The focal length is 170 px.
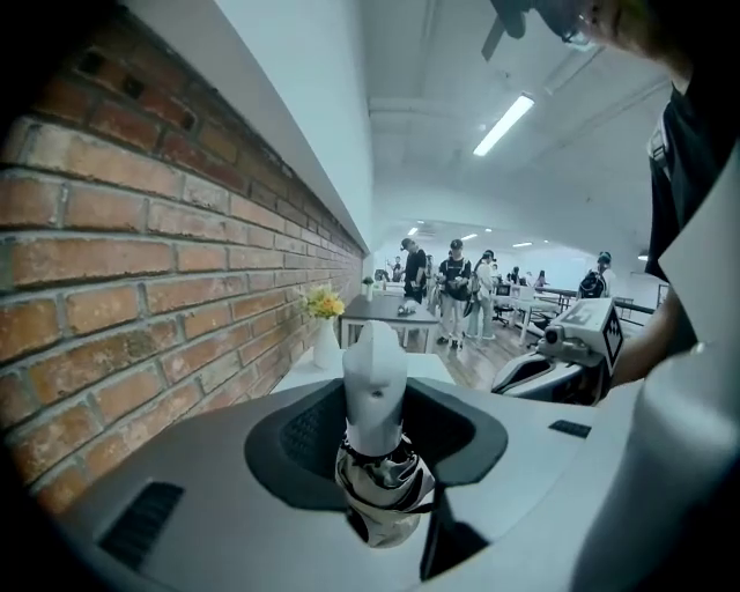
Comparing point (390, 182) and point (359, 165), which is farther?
point (390, 182)

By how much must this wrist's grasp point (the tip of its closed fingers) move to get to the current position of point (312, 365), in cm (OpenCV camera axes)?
(-23.0, 21.5, 50.7)

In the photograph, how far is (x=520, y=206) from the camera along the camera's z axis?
8.641 ft

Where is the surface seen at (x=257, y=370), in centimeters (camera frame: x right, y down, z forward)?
(-30.6, 20.2, 39.8)

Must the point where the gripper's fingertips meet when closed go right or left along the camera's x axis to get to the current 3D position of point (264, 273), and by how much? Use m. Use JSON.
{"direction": "left", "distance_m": 0.301}

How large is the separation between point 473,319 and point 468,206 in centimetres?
207.2

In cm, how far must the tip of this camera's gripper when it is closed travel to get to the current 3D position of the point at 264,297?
45.0

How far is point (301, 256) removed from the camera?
2.156 feet

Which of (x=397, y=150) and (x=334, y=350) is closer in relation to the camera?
(x=334, y=350)

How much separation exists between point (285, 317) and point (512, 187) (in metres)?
4.26

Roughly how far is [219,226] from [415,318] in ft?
4.31

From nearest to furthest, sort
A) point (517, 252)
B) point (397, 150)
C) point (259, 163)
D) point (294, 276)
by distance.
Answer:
point (259, 163)
point (294, 276)
point (397, 150)
point (517, 252)

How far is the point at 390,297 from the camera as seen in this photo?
7.223ft

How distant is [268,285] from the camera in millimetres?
458

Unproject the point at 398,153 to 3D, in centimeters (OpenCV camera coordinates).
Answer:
(44.8, -236.9, 241.3)

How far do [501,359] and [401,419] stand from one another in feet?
9.02

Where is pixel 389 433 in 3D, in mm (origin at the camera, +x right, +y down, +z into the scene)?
(10, 77, 82)

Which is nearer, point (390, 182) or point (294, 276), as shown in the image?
point (294, 276)

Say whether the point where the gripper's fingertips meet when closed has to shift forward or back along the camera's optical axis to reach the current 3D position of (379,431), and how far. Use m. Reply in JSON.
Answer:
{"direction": "back", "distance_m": 0.028}

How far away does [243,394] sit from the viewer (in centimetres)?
33.4

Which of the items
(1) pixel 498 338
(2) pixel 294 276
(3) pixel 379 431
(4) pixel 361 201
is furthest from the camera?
(1) pixel 498 338

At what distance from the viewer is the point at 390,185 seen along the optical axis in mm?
2804

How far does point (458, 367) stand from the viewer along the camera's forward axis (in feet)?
6.36

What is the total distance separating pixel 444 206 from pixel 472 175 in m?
0.88

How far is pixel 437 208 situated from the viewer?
9.334ft

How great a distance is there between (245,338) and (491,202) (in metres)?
3.98

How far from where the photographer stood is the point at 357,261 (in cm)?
229.0
